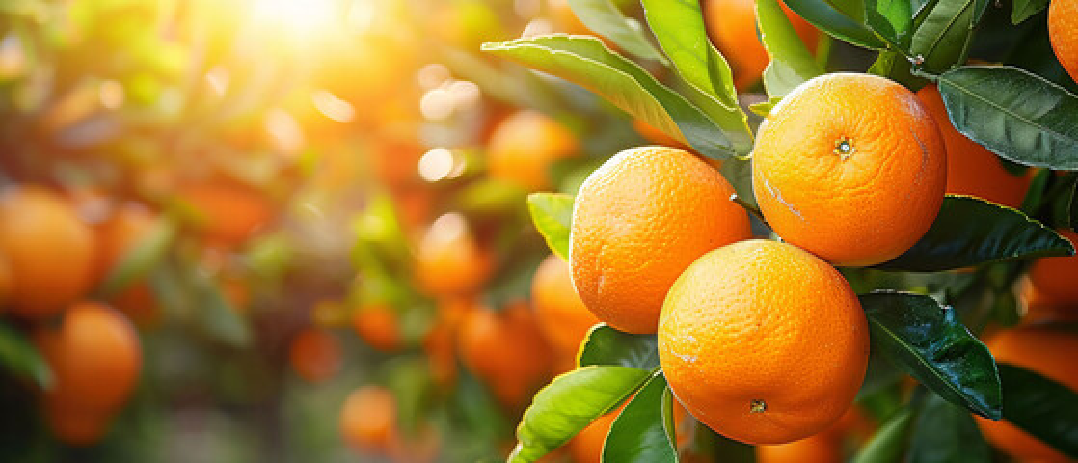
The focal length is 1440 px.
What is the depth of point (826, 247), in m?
0.49
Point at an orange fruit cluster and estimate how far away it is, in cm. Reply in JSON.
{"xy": [758, 290], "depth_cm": 47.6}
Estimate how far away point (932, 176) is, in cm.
47.6
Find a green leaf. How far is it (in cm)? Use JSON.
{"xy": [621, 87], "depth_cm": 51.4}
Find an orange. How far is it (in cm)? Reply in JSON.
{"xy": [762, 342], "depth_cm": 47.6}
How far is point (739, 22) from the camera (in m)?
0.68
